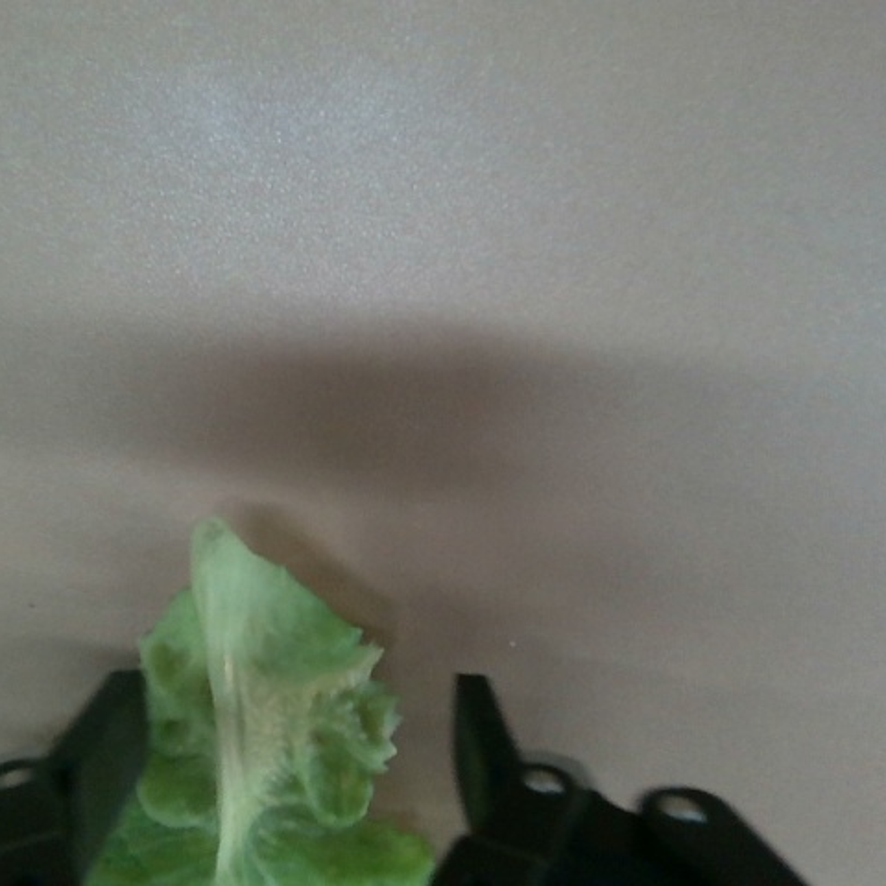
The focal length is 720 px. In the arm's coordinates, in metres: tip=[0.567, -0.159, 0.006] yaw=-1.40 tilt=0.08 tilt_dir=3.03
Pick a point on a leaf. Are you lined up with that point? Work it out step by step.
Leaf: pixel (255, 755)
Spot straight below the gripper: (304, 706)
Offset right in the image ≈ -0.009 m
Offset up in the image ≈ -0.005 m
Image right, in the arm's axes = (cos(yaw), sin(yaw)) = (cos(-1.40), sin(-1.40)) = (0.170, -0.985)
Image up, in the arm's axes = (-sin(yaw), cos(yaw)) = (0.985, 0.170)
Move = offset right · image right + offset up · image up = -0.009 · (0.170, -0.985) + (-0.005) · (0.985, 0.170) = (-0.006, 0.008) m
Goal = tip + move = (0.567, -0.159) + (-0.006, 0.008) = (0.561, -0.151) m
Length of the move = √((-0.006)² + 0.008²) = 0.010 m
Lined up (within 0.02 m)? 0.010 < 0.02, so yes
